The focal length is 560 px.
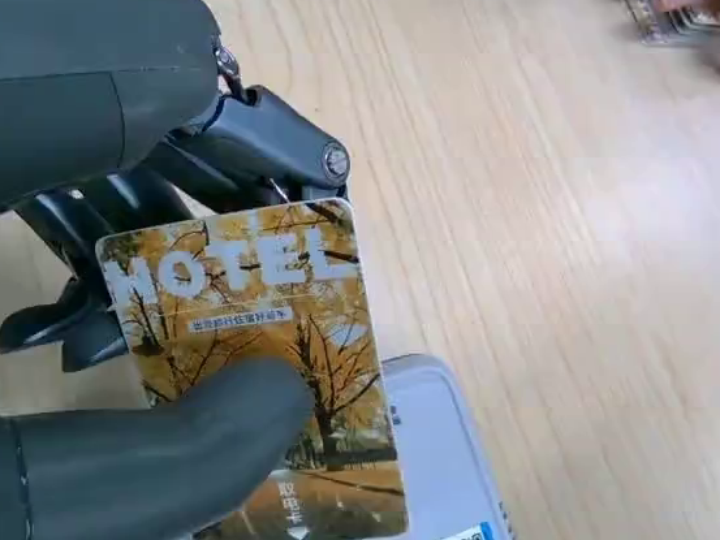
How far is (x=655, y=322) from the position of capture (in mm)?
257

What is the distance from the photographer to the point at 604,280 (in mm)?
252

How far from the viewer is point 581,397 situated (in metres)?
0.22

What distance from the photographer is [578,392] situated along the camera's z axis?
22.4 cm

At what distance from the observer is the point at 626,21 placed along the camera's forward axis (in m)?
0.34

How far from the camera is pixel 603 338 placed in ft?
0.79
